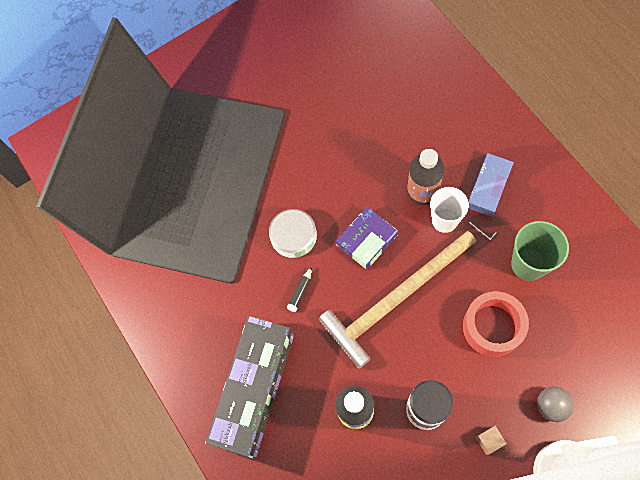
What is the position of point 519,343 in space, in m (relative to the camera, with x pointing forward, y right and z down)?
(1.179, 0.329, 0.171)

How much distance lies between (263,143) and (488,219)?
0.446 meters

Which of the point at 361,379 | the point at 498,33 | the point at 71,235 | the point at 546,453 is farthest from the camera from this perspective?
the point at 498,33

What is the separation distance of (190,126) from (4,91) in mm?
343

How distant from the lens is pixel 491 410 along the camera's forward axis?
119.3 centimetres

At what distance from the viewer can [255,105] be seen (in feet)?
4.593

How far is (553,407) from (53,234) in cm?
178.7

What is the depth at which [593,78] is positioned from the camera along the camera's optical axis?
243.1 cm

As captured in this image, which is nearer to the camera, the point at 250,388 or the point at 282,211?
the point at 250,388

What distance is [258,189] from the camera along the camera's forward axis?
4.398 feet

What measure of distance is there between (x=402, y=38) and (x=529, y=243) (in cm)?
49.5

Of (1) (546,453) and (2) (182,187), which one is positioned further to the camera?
(2) (182,187)

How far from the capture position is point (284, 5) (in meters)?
1.487

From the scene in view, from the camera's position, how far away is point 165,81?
4.604ft

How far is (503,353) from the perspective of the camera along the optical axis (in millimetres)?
1197

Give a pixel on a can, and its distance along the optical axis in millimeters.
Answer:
(292, 233), 1283 millimeters

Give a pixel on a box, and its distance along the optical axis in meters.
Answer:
(250,387), 1.163 meters

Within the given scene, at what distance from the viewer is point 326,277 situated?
1.288 m

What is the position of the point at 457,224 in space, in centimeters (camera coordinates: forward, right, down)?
(126.6, 24.4, -2.7)
